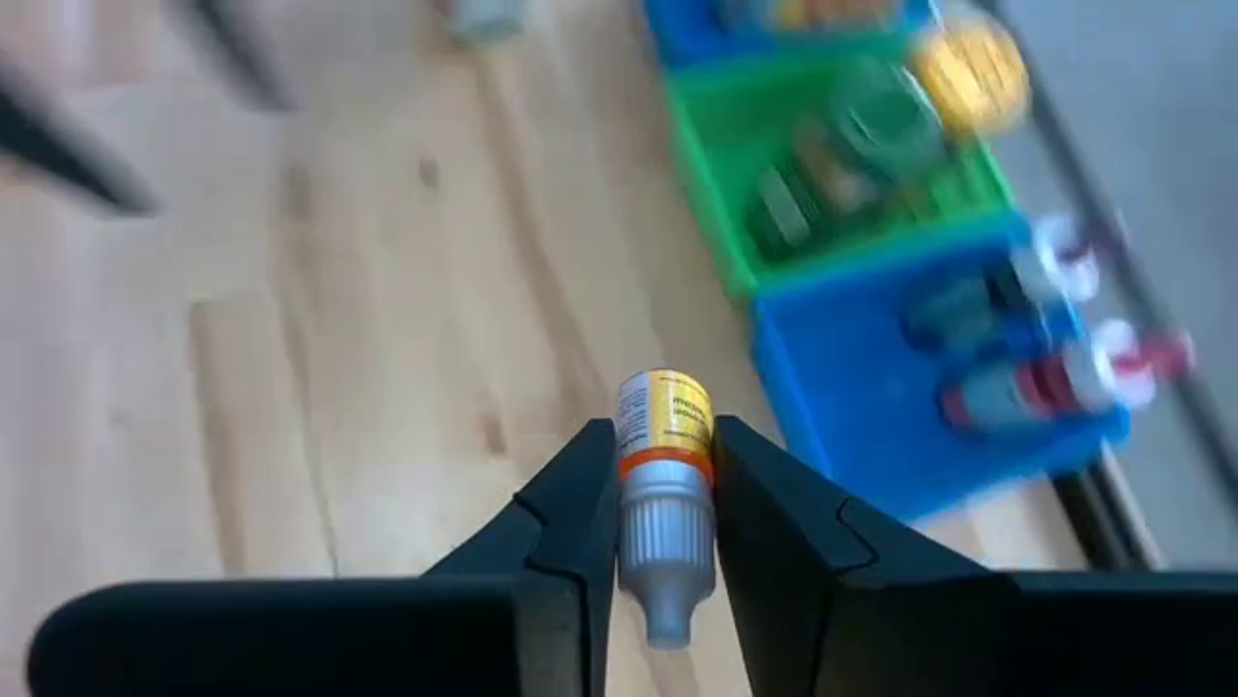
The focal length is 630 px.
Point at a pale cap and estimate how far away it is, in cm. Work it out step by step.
Pixel: (666, 508)
Endpoints: (666, 461), (666, 649)
Size in the image = 649 - 461 = 188 px
Actual size ≈ 2.5 cm
Depth = focal length × actual size / size in the image = 630 × 2.5 / 188 = 8.4 cm
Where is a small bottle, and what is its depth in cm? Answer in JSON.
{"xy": [664, 419], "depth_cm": 9.9}
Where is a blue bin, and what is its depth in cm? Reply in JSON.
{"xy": [929, 378], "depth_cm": 34.0}
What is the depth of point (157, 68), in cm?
33.0
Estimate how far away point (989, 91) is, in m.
0.26
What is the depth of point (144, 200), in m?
0.31
